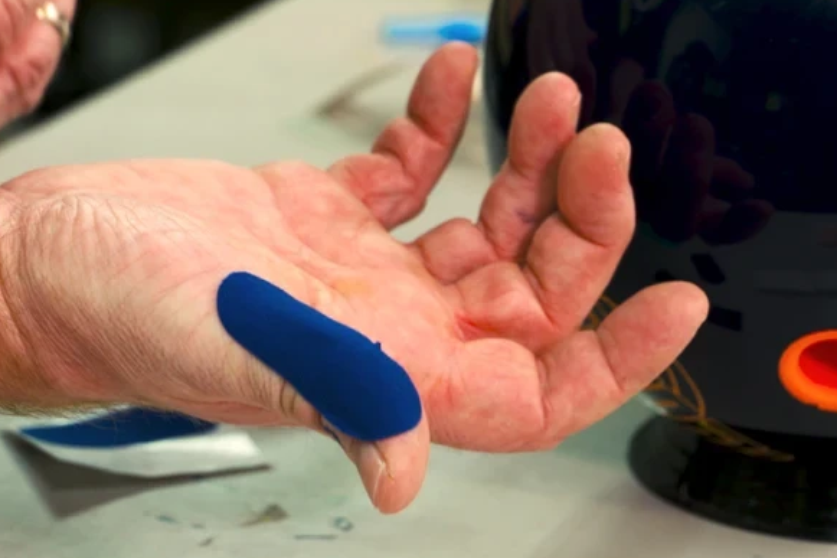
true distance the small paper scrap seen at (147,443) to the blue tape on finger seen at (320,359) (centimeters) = 15
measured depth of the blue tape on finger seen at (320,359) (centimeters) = 55
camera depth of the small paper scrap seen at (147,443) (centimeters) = 68
